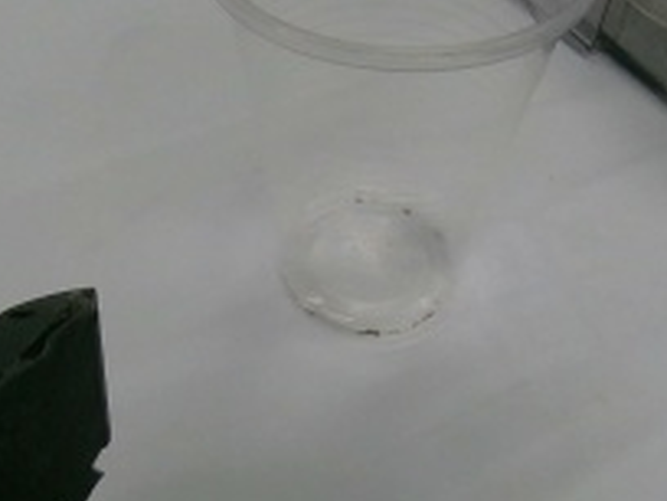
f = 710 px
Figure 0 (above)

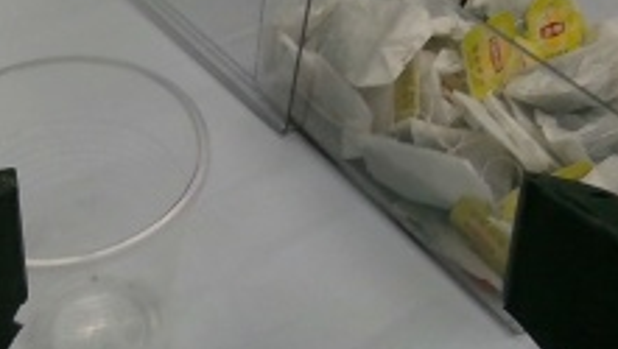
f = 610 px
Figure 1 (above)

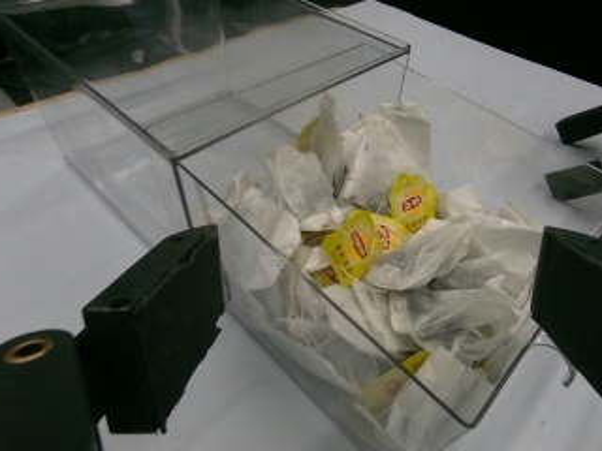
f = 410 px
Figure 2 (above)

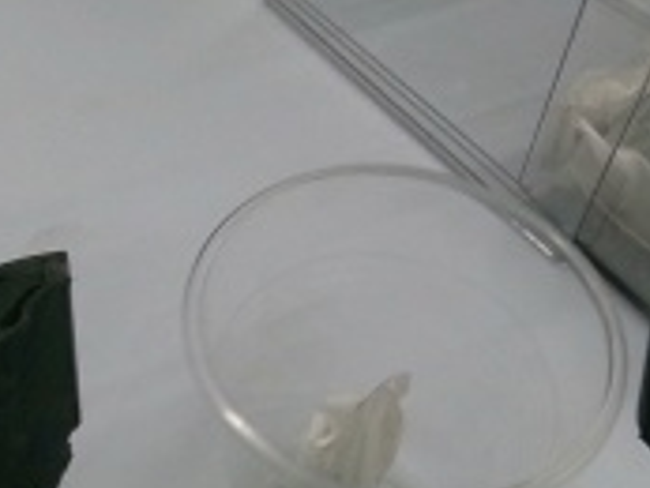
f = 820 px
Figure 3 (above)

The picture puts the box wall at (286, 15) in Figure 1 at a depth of 24.8 cm.
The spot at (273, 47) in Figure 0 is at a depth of 11.5 cm.
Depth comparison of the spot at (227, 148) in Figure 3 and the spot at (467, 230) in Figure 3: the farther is the spot at (227, 148) in Figure 3.
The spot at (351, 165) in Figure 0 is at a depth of 13.2 cm.
